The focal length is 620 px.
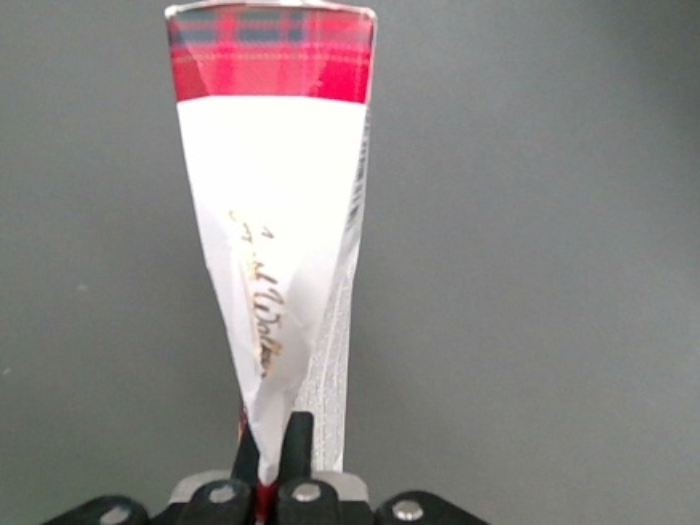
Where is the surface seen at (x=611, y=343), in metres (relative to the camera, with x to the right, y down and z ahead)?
(0.232, 0.072, 0.567)

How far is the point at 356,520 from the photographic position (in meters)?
0.117

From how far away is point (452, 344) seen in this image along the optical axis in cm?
56.6

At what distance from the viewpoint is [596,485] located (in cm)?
60.2

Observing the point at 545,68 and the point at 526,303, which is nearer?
the point at 545,68

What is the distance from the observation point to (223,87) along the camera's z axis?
0.119 metres

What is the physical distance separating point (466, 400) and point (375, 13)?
1.145 feet

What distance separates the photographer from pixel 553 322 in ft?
1.842

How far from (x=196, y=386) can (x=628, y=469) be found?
0.411 metres

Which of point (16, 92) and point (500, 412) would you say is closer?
point (16, 92)

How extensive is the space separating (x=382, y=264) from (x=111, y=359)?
26.4 cm

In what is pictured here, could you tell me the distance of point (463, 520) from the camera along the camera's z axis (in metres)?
0.109

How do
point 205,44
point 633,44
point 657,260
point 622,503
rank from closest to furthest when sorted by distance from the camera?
1. point 205,44
2. point 633,44
3. point 657,260
4. point 622,503

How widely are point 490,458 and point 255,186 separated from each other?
535 mm

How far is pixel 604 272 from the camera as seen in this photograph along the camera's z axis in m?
0.551

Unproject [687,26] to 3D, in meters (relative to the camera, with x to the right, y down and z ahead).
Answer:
(0.270, -0.190, 0.502)

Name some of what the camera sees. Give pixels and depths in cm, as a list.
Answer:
- red cookie box (274, 224): 12.1 cm

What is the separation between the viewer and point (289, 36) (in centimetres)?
11.8
